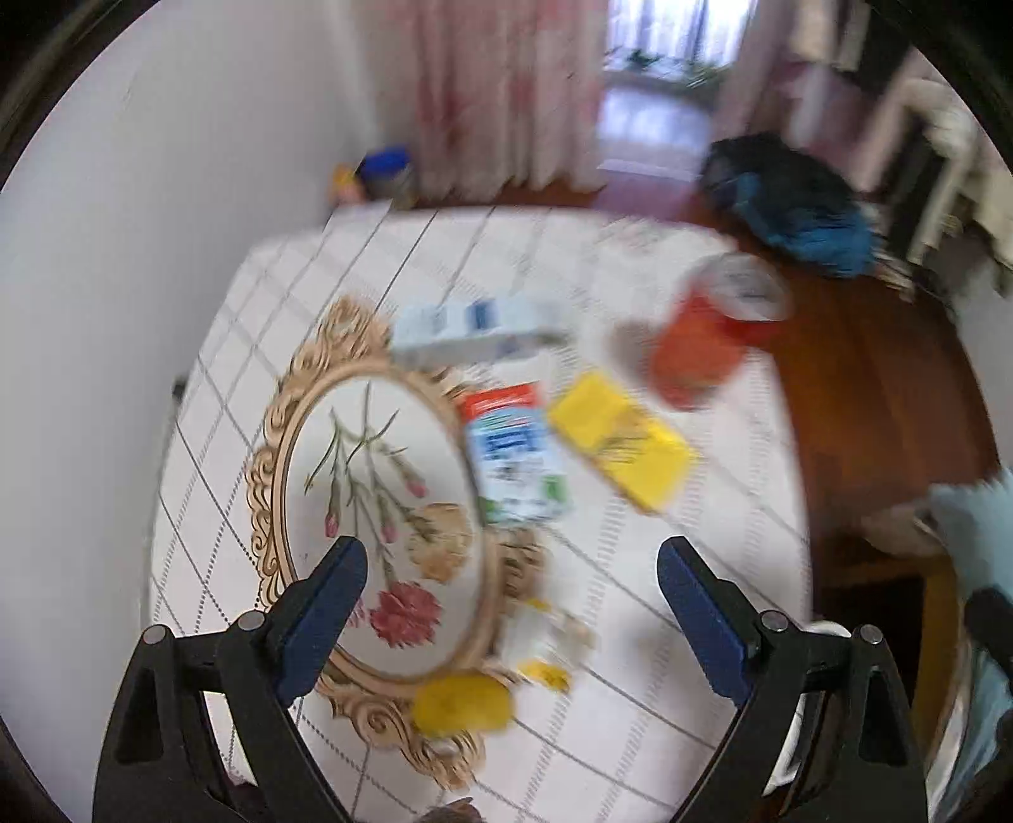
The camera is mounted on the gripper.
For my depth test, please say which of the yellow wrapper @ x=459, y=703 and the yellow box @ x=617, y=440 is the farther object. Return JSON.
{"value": "yellow box"}
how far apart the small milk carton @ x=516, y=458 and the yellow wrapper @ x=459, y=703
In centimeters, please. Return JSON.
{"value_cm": 15.3}
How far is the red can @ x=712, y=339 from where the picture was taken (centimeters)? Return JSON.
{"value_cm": 20.5}
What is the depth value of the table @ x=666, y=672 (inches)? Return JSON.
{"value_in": 8.1}
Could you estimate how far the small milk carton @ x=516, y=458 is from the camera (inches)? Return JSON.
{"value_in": 9.2}
